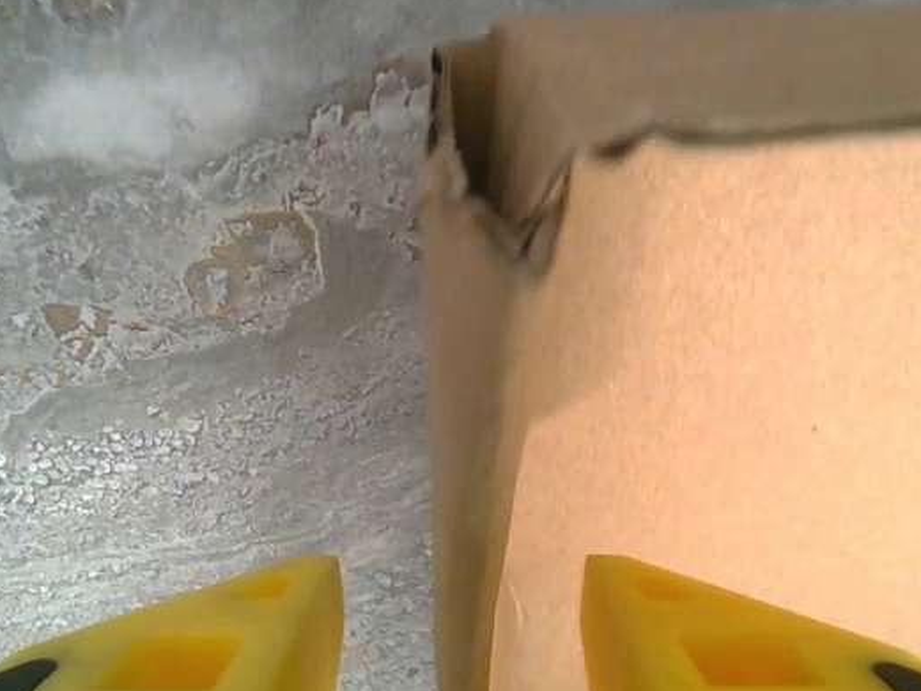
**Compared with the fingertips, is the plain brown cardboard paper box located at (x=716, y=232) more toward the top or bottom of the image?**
top

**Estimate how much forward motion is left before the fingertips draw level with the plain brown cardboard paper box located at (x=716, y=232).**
roughly 2.1 centimetres

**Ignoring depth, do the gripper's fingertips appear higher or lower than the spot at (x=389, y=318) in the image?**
lower

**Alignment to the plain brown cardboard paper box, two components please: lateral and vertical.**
right by 3.4 centimetres, up by 4.4 centimetres

